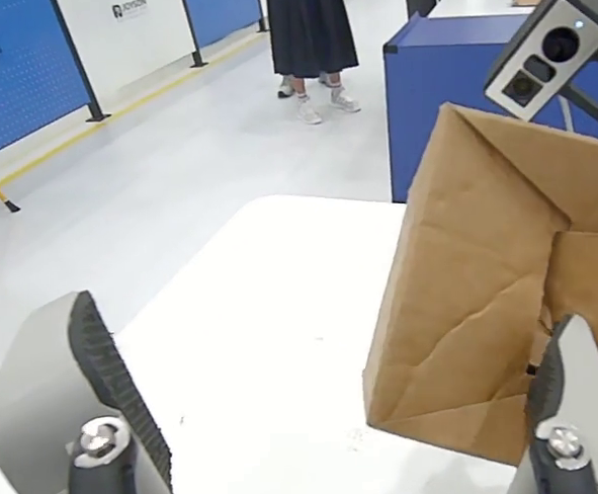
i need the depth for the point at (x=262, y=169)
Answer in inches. Its depth is about 102.4 in.
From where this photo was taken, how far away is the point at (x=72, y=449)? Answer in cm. Looks like 8.1 cm.
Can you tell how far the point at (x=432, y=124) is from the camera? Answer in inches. The camera is 41.8 in from the point at (x=432, y=124).
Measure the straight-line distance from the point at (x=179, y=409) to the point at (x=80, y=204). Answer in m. Best guess: 2.342 m.
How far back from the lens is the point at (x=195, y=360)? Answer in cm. That's 51.6 cm.
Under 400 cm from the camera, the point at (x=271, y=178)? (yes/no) Yes
